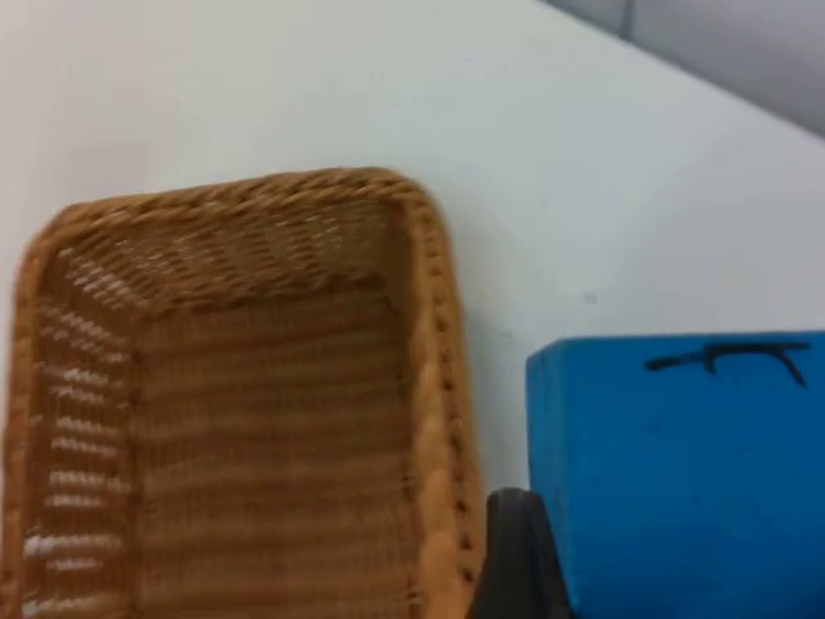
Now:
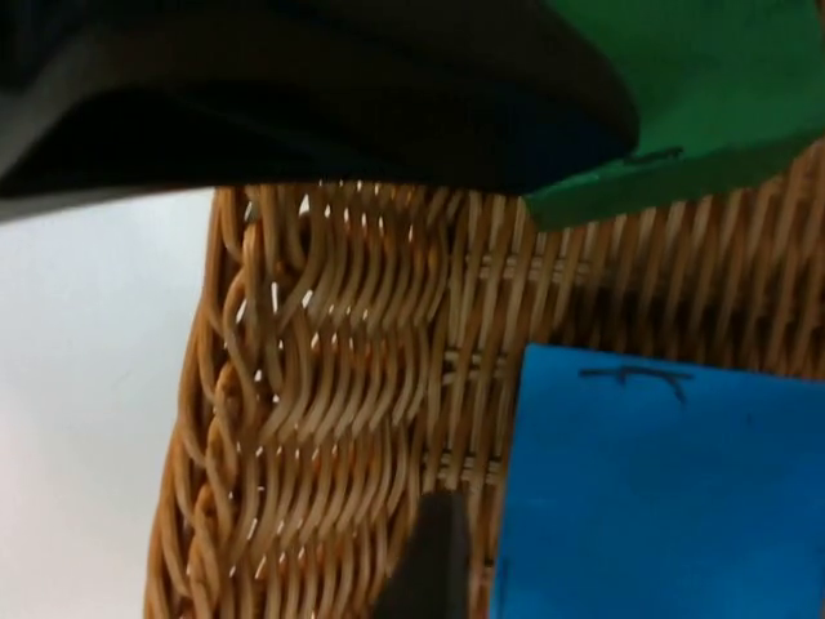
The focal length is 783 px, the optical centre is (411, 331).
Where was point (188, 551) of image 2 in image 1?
out of view
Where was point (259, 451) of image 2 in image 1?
out of view
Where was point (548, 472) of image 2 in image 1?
out of view
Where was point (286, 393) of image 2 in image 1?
out of view
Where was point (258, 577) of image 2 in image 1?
out of view
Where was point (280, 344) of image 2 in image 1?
out of view
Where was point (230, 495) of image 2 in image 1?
out of view
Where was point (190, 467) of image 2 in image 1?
out of view
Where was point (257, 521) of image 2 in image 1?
out of view
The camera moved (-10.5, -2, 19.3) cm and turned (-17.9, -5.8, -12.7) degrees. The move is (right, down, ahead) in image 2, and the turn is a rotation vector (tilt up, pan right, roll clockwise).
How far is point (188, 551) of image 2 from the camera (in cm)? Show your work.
Match in image 1: out of view, so can't triangulate
Estimated depth ≈ 14.5 cm
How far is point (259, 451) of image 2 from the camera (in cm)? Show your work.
Match in image 1: out of view, so can't triangulate
Estimated depth ≈ 15.1 cm
